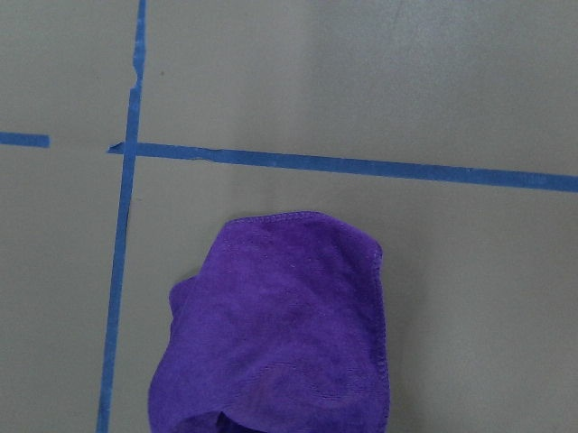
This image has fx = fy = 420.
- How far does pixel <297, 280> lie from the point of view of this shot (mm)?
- around 285 mm
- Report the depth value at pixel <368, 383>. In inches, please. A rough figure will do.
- around 10 in
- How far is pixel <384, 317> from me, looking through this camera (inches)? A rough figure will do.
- around 11 in
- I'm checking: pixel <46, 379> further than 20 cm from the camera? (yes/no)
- yes
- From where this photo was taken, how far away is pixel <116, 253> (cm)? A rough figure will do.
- around 32 cm
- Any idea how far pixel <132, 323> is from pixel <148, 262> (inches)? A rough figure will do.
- around 2 in
